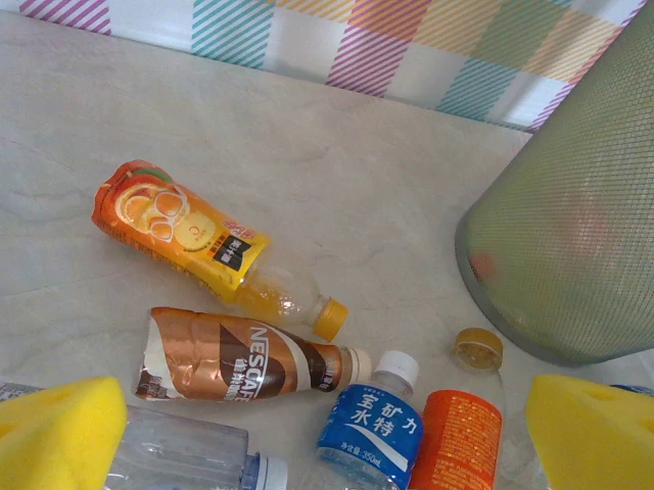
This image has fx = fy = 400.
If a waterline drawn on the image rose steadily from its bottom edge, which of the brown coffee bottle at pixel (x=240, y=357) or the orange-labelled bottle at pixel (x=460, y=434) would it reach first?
the orange-labelled bottle
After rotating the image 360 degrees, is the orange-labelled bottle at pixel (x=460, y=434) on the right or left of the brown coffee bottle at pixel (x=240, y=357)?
right
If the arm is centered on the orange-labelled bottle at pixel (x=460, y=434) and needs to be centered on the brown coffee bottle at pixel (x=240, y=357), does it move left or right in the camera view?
left
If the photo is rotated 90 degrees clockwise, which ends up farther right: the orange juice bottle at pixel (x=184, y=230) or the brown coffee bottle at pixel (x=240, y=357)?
the orange juice bottle
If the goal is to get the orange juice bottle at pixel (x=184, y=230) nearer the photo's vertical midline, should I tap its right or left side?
left
